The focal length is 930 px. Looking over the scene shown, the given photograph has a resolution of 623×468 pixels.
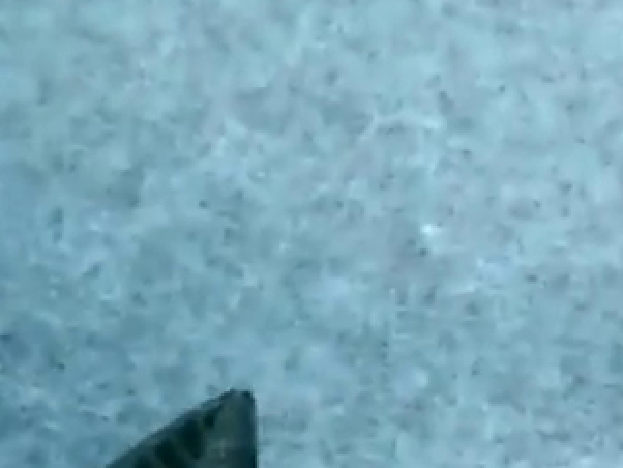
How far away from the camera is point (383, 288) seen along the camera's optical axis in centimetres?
13.4

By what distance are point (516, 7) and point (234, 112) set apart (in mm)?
46

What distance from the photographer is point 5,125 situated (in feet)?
0.425

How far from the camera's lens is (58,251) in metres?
0.129

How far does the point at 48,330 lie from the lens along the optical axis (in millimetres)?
128

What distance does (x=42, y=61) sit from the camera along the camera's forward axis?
0.430ft

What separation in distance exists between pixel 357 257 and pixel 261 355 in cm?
1.9

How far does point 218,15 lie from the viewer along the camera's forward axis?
0.441ft

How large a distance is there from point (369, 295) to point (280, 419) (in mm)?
22

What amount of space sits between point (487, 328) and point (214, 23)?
0.194 ft

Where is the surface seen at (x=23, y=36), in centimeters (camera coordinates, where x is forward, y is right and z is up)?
(13.1, -4.0, 2.7)

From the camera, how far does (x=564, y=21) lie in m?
0.141

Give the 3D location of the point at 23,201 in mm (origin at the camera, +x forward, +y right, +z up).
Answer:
(129, -39, 4)

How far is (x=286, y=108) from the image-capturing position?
13.4cm

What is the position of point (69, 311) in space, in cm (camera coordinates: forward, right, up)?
(12.8, -3.3, -1.1)

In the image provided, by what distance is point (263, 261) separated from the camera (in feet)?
0.433
